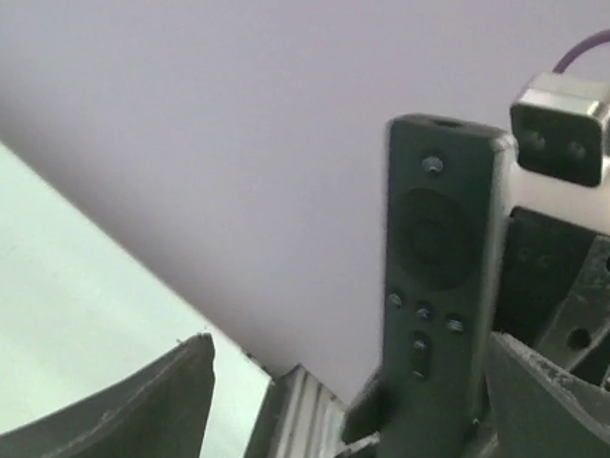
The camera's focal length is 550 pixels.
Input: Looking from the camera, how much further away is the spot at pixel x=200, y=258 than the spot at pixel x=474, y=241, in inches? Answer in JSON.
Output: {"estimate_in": 26.1}
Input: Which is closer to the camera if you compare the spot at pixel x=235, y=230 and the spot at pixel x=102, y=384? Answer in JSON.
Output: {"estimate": "spot at pixel x=102, y=384"}
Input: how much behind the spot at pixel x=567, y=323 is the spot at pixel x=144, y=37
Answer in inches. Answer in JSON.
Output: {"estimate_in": 21.0}
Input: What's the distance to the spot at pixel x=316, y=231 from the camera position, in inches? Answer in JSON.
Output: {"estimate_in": 31.0}
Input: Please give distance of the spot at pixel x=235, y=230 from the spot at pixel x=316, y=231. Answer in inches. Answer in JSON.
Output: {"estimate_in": 4.5}
